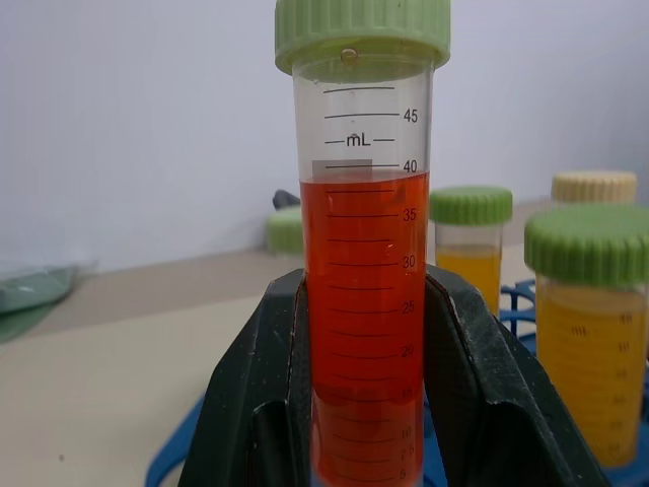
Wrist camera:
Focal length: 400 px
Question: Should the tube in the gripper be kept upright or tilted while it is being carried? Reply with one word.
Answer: Upright

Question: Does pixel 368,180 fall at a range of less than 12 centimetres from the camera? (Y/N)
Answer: Y

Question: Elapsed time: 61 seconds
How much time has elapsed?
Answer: 61 seconds

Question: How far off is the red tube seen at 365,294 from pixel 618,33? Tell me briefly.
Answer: The estimated distance from the red tube seen at 365,294 to pixel 618,33 is 98.6 centimetres.

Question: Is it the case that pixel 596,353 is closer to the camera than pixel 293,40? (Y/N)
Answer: N

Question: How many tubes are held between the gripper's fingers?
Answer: Just one

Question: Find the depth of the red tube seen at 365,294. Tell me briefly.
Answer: The z-distance from the camera to the red tube seen at 365,294 is 8.1 centimetres.

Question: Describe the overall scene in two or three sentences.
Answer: A black gripper holds a clear, graduated tube of red-orange liquid with a light green cap. Behind it, more capped containers, some with yellow-orange liquid, stand near a blue rack on a pale surface. The background is a plain, light-coloured wall.

